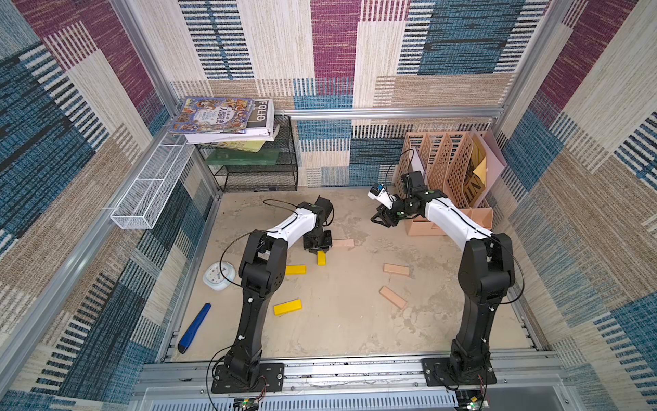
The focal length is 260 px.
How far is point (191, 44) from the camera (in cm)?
77.9
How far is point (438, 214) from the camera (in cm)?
66.0
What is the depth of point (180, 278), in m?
0.967
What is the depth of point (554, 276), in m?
0.778
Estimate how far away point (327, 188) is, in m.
1.267
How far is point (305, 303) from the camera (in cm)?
88.4
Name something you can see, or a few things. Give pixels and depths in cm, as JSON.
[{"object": "yellow black paper in organizer", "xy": [474, 182], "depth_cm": 100.8}, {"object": "black folio book", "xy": [261, 127], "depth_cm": 81.0}, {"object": "white wire mesh basket", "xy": [141, 203], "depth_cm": 72.5}, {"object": "colourful picture book", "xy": [201, 115], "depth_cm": 83.0}, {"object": "white book in organizer", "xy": [416, 162], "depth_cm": 101.7}, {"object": "pink desk file organizer", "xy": [463, 167], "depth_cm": 107.8}]
